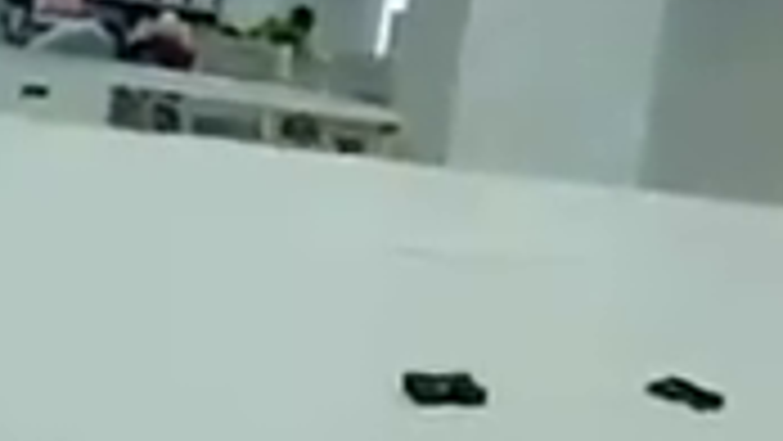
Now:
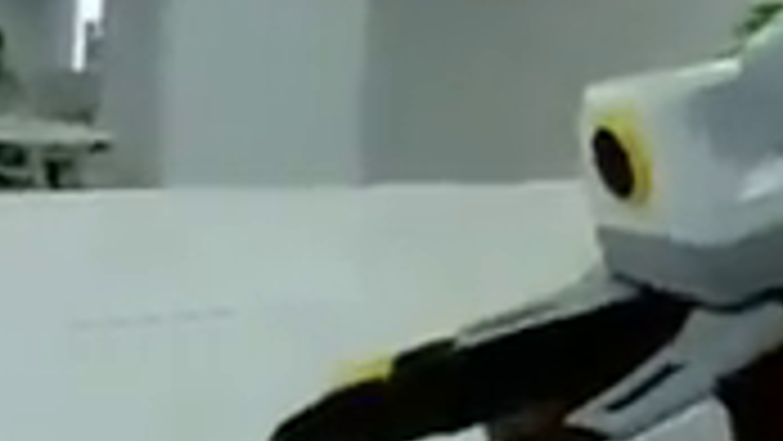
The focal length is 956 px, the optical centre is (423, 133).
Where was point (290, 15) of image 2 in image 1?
[588, 27]
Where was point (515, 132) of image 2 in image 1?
out of view
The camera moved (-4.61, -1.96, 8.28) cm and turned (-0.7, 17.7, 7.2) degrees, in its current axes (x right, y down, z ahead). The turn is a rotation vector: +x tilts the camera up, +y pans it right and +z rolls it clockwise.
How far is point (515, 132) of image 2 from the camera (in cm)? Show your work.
Match in image 1: out of view, so can't triangulate
Depth by eye ≈ 343.9 cm
